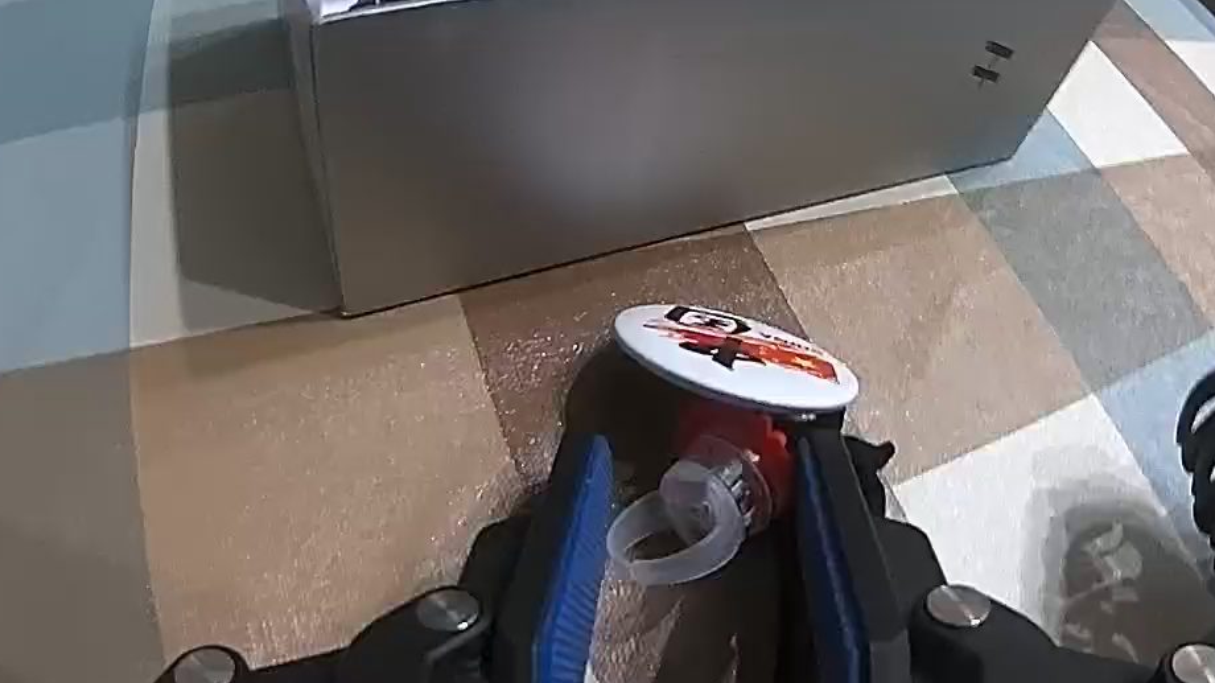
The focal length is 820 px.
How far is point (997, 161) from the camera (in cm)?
21.7
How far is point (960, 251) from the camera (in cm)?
19.0
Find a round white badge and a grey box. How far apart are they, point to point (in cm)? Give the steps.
Round white badge: pixel (733, 358), depth ≈ 12.4 cm
Grey box: pixel (484, 138), depth ≈ 12.0 cm
Offset across the image ≈ 5.1 cm
Depth offset = 12.4 - 12.0 = 0.4 cm
Straight-line distance = √(offset across the image² + depth offset²) = √(5.1² + 0.4²) = 5.1 cm
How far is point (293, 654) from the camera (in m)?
0.099
